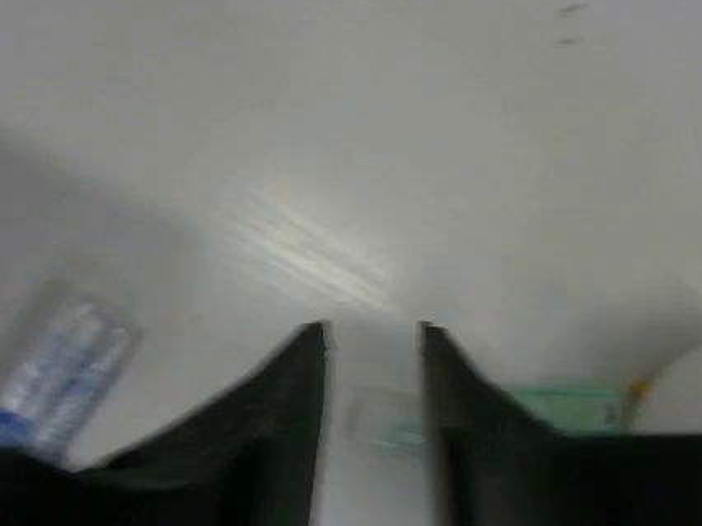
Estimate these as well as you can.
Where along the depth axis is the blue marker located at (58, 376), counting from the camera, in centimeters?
It's roughly 26.3 cm from the lens.
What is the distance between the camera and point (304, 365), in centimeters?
The depth is 11.6 cm.
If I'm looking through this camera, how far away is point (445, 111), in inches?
Somewhere near 12.5 in.
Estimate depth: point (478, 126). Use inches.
It's about 12.7 in away.
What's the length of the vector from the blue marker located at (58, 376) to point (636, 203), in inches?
Best guess: 12.2 in.
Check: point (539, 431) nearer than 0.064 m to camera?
no
